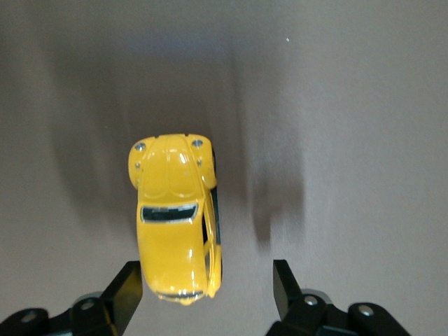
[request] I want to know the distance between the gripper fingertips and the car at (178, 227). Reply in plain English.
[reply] About 51 millimeters.
